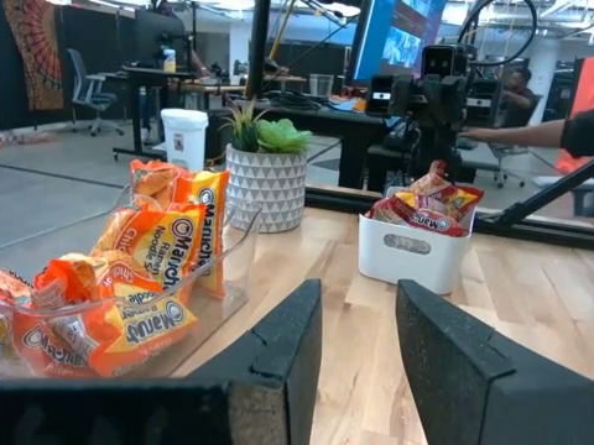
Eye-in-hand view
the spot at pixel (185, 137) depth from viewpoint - 4.15m
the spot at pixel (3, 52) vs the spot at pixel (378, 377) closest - the spot at pixel (378, 377)
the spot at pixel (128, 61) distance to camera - 4.46m
